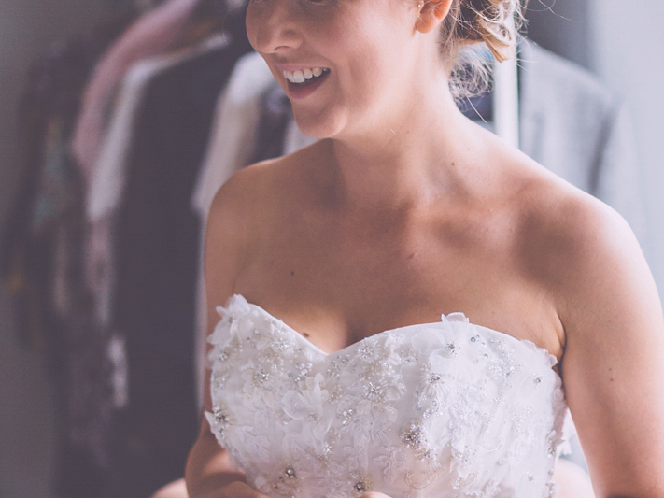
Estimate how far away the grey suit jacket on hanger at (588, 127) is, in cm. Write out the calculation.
Opposite edges: (520, 37), (642, 241)
Physical size: about 36.5 cm
Size in pixels = sqrt((642 - 520)^2 + (241 - 37)^2) = 238 px
Focal length: about 1190 px
Distance = focal length * physical size / size in pixels = 1190 * 36.5 / 238 = 182.5 cm
